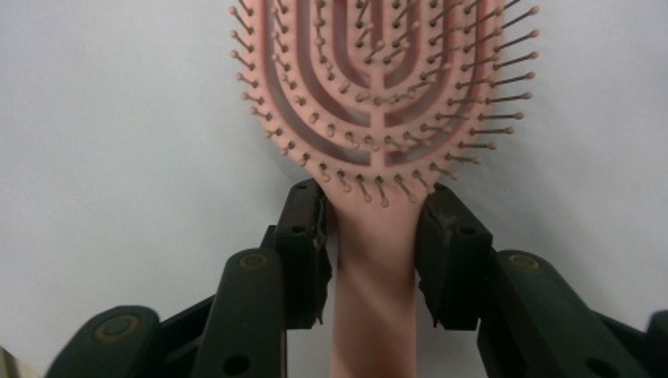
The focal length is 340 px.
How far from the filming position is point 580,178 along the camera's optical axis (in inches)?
4.19

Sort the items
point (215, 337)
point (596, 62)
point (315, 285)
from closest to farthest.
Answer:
point (215, 337) < point (315, 285) < point (596, 62)

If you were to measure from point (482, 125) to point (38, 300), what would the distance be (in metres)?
0.15

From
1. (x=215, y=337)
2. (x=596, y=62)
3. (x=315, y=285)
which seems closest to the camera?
(x=215, y=337)

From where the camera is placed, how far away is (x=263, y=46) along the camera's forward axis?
0.257ft

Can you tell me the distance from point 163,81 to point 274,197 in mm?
48

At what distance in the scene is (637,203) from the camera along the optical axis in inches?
4.25

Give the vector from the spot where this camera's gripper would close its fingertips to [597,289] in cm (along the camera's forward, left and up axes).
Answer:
(0.1, -7.9, -2.7)

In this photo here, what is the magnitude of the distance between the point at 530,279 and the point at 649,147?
0.08 metres

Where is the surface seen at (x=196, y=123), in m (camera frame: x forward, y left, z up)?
(0.103, 0.041, 0.020)

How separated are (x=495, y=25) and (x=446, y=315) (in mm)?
64

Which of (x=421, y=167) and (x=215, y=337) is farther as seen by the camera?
(x=421, y=167)

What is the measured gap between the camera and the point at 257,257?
67mm

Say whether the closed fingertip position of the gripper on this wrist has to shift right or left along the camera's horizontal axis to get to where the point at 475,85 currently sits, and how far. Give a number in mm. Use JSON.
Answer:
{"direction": "right", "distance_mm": 23}

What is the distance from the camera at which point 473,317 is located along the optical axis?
0.07 m

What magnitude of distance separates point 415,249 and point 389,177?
20mm

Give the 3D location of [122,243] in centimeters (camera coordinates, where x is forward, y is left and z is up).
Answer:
(11.0, 6.8, -1.8)

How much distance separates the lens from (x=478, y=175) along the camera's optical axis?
0.348 ft

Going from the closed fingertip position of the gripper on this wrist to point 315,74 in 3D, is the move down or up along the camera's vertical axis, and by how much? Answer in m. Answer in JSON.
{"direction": "up", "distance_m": 0.032}

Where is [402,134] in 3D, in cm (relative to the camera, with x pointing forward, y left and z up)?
(7.6, -1.5, 1.2)

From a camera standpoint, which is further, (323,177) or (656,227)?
(656,227)

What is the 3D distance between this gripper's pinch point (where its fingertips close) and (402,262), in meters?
0.03

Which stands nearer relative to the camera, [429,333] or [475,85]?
[475,85]

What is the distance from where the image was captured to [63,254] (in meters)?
0.11

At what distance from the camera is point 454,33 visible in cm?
7.5

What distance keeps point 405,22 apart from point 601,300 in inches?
4.39

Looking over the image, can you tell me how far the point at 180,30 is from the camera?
98 mm
